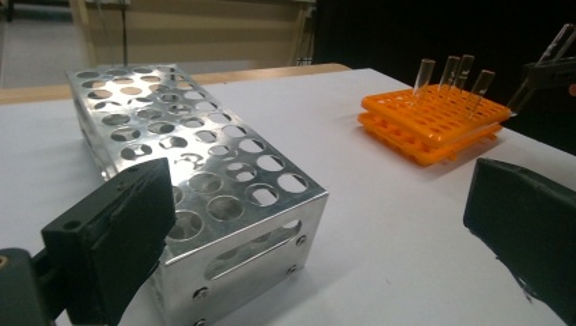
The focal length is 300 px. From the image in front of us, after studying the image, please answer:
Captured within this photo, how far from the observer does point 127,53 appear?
1.41 m

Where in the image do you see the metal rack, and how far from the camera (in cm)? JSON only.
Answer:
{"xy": [197, 163], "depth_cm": 18.4}

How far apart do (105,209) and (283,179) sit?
0.423 feet

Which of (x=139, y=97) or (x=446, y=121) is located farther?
(x=446, y=121)

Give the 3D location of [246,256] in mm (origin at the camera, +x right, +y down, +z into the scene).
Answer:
(-23, 52, 165)

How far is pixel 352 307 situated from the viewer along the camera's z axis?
0.20m

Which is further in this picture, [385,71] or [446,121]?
[385,71]

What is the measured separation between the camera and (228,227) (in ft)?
0.48

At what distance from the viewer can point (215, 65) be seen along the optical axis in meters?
1.73

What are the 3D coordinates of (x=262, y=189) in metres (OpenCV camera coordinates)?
(-0.015, 0.016, 0.175)

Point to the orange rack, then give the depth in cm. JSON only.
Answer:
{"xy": [436, 118], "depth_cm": 38.8}

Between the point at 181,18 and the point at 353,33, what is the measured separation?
0.88 meters

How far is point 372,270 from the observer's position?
0.753 ft

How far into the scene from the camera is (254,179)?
0.593 ft

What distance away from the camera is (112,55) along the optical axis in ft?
4.54

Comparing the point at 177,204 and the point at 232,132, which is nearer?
the point at 177,204

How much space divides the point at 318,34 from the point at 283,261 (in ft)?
5.11

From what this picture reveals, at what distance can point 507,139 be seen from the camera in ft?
1.61

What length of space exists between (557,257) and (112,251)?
98mm
